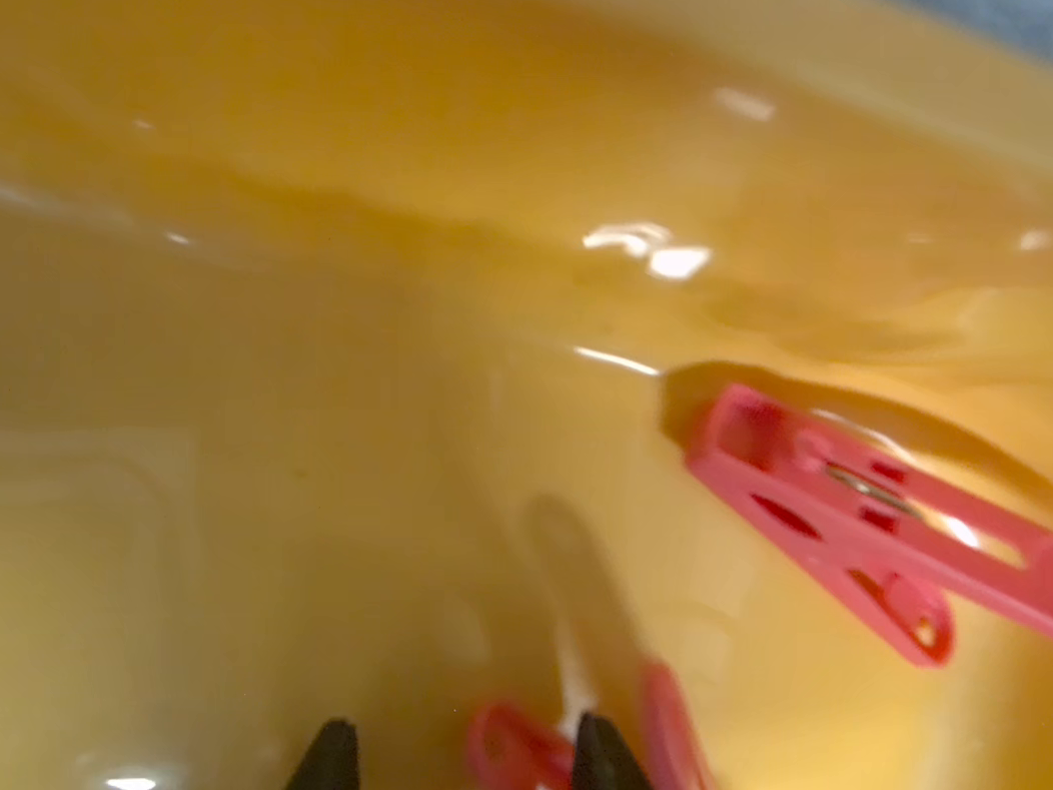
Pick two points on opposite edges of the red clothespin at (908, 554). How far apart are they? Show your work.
Actual size ~ 2.4 cm
Edges: (873, 629), (944, 481)
Size in pixels = sqrt((944 - 873)**2 + (629 - 481)**2) = 164 px
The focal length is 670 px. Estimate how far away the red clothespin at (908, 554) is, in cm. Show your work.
Depth = focal length * actual size / size in pixels = 670 * 2.4 / 164 = 9.8 cm
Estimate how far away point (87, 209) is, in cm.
8.7
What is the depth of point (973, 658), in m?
0.12
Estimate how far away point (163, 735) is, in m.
0.10
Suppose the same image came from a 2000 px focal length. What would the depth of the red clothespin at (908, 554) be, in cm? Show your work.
Depth = focal length * actual size / size in pixels = 2000 * 2.4 / 164 = 29.3 cm
